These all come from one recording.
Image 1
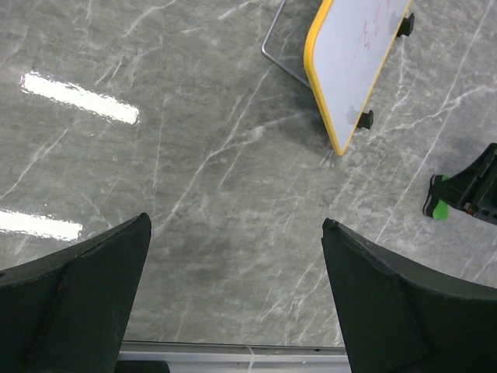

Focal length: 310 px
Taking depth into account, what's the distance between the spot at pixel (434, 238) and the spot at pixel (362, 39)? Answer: 15.1 inches.
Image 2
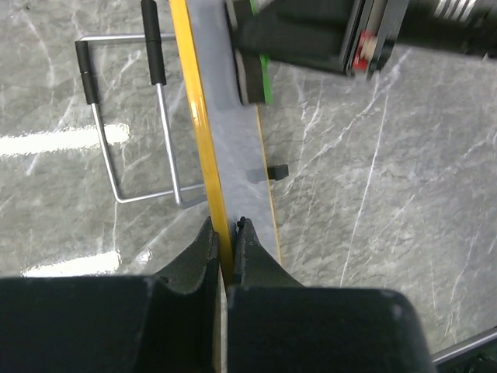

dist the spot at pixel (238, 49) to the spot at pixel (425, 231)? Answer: 15.3 inches.
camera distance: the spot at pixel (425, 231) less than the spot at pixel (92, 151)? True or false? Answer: False.
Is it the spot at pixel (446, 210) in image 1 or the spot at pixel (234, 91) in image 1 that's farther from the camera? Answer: The spot at pixel (446, 210) in image 1.
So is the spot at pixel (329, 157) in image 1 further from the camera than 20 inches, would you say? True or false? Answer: False.
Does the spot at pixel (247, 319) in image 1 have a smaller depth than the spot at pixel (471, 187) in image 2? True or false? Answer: True.
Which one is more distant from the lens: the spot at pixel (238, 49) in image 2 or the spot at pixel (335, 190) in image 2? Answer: The spot at pixel (335, 190) in image 2.
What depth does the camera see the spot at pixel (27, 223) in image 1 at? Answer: 11.0 inches.
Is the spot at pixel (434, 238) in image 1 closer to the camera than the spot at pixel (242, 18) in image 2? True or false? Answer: False.
